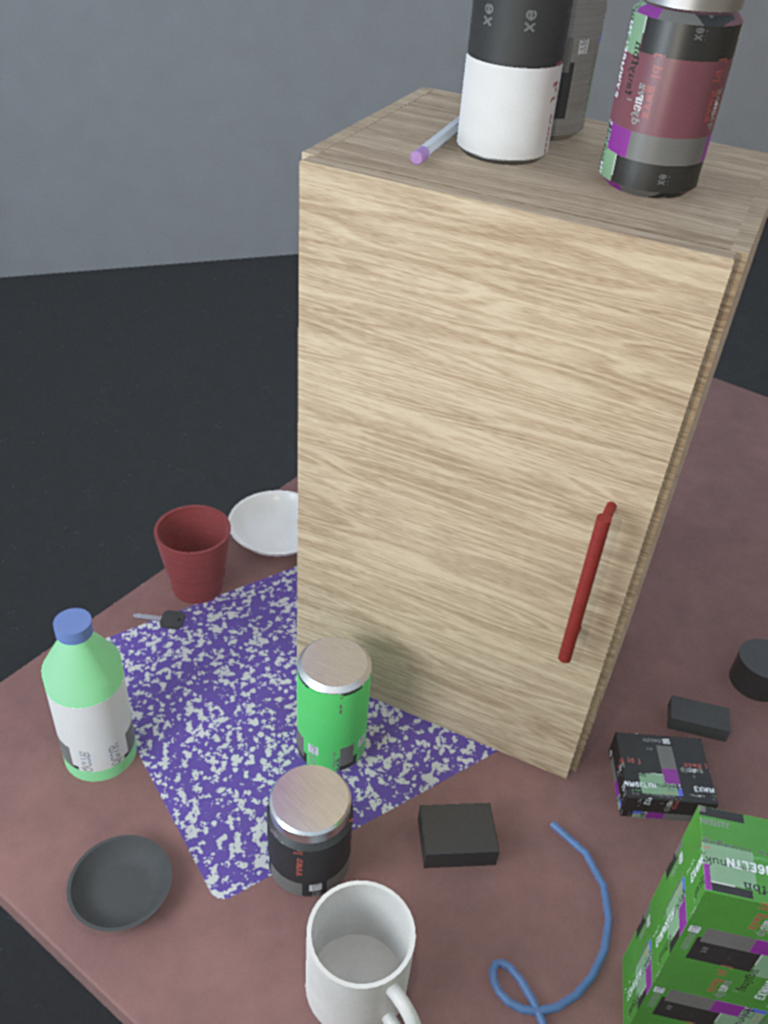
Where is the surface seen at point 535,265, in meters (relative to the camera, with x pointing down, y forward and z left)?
(-0.160, 0.588, -0.099)

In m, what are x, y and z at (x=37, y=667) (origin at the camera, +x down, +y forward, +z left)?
(0.160, 0.929, 0.356)

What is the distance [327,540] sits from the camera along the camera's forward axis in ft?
2.69

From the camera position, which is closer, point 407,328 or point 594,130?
point 407,328

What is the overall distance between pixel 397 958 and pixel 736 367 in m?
2.64

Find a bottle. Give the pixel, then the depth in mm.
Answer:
[88, 699], 760 mm

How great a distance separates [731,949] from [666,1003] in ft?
0.30

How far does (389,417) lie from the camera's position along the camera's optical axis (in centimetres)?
71.0

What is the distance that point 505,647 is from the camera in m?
0.80

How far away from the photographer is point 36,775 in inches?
32.75

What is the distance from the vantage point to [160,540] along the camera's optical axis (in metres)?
0.99

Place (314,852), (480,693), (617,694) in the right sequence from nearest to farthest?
(314,852), (480,693), (617,694)

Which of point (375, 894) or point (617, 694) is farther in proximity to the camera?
point (617, 694)

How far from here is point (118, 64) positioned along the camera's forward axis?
111.33 inches

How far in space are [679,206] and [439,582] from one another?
0.36 metres

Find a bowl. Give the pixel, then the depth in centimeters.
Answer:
(119, 883), 75.3 centimeters

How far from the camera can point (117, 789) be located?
0.83 metres

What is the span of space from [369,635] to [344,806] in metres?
0.19

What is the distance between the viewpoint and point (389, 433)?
0.72 meters
